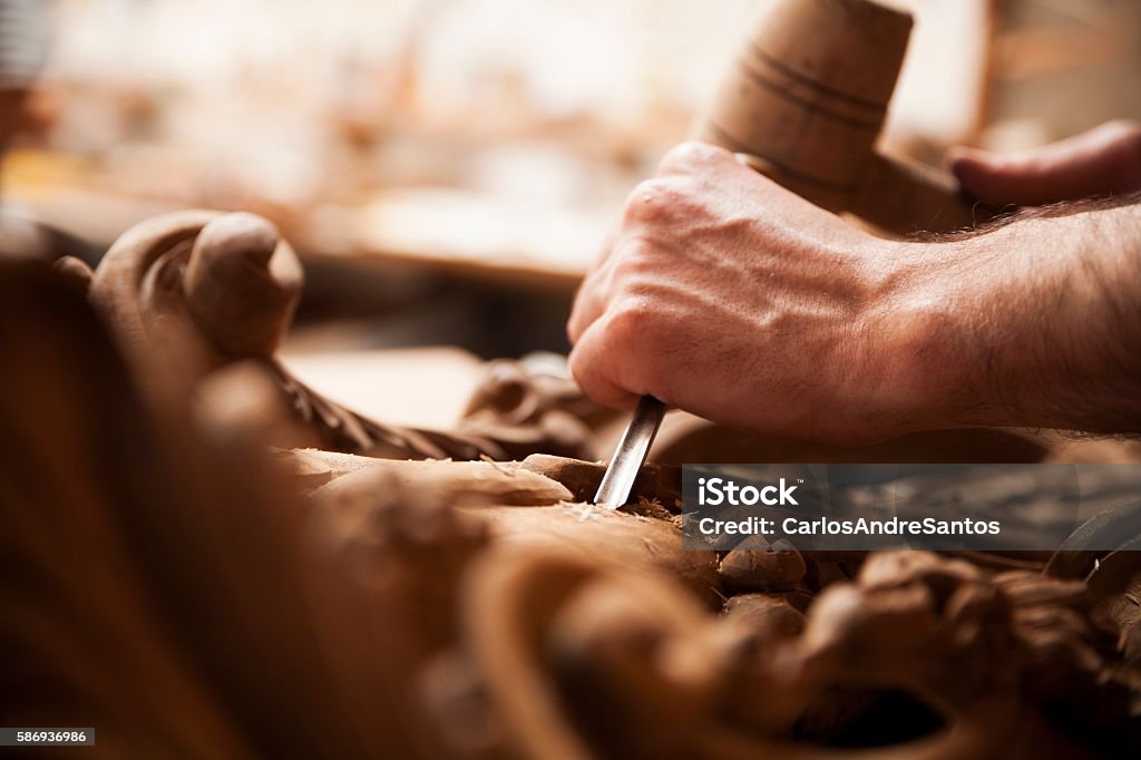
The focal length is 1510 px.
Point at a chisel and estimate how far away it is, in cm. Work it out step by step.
Pixel: (630, 454)
Opposite edges: (606, 506), (655, 398)
Apparent span = √((655 - 606)² + (506 - 398)²) = 119 px
Actual span ≈ 4.2 cm
Distance from the camera = focal length × actual span / apparent span = 1510 × 4.2 / 119 = 53.3 cm
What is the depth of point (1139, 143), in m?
0.731
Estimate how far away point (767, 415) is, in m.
0.532
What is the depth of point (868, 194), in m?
0.669
